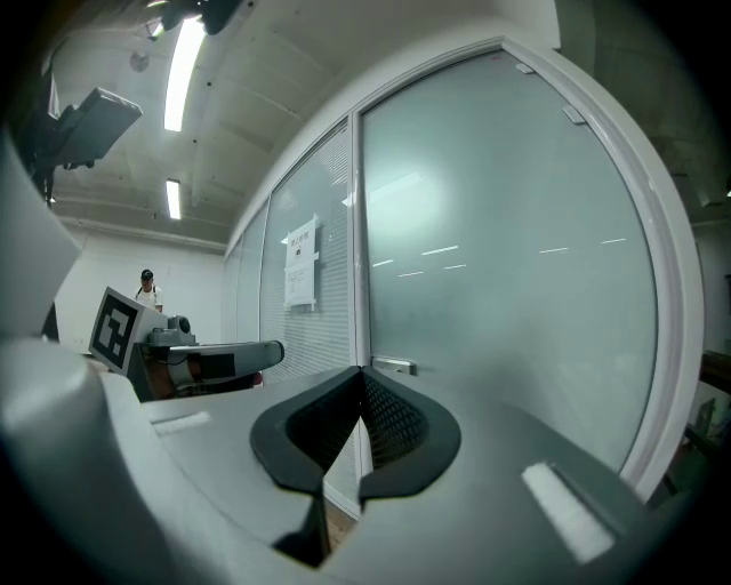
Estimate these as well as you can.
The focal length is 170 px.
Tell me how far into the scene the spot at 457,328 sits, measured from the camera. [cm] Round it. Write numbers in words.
forty centimetres
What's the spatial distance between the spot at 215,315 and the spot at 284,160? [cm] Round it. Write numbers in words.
three hundred eighty-three centimetres
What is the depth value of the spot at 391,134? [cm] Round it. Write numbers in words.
fifty-eight centimetres
